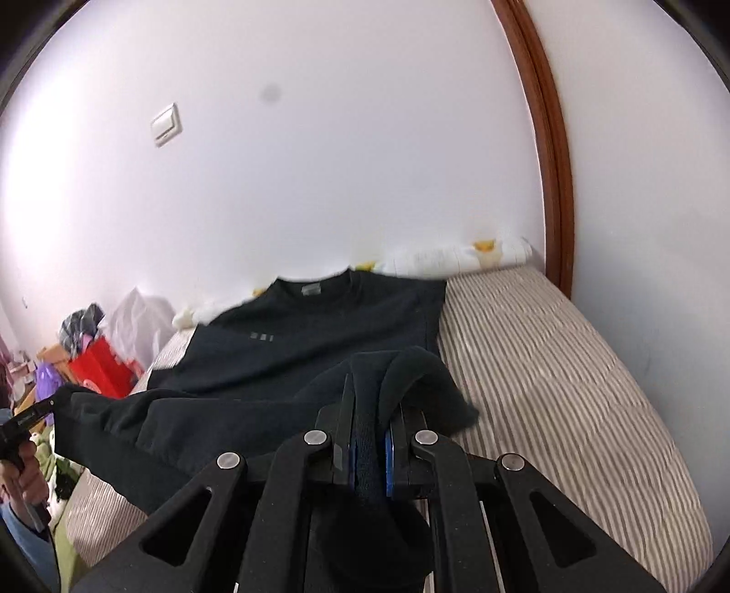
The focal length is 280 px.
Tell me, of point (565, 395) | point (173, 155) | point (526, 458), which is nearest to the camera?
point (526, 458)

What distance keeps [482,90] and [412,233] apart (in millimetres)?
339

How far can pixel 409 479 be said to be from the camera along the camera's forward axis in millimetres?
69

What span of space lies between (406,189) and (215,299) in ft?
1.721

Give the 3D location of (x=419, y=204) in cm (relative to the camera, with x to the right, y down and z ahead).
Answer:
(10.1, -20.5, 51.4)

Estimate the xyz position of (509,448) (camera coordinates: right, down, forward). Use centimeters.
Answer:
(13.6, 13.2, 22.3)

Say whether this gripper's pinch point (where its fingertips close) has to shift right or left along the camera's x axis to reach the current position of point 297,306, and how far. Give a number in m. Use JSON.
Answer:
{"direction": "left", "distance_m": 0.129}

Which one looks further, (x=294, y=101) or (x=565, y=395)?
(x=294, y=101)

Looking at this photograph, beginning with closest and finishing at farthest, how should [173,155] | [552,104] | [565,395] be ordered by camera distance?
[565,395] < [552,104] < [173,155]

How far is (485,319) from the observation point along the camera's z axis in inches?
15.69

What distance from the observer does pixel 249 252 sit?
0.582 metres

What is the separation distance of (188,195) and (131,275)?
35.4 cm

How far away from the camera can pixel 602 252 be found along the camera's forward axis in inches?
15.06

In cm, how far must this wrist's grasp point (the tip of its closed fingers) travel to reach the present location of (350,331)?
28.0

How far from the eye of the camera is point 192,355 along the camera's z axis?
448 mm

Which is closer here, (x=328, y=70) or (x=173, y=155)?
(x=328, y=70)

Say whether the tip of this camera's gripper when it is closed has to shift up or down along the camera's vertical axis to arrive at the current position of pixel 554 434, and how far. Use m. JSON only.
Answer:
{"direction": "down", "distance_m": 0.086}

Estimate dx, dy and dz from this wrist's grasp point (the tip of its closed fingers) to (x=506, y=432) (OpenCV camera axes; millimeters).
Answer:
(137, 85, 109)

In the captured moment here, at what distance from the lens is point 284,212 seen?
1.758 ft

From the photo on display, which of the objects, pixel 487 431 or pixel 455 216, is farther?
pixel 455 216

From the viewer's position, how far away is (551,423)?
8.91 inches

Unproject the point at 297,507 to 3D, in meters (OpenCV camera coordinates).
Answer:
(-0.016, 0.046, 0.053)

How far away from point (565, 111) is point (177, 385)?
86.0cm

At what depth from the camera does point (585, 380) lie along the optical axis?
0.825 feet

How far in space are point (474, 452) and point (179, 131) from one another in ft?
2.555

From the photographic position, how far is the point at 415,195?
1.660 feet

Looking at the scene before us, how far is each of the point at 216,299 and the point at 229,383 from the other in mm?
366
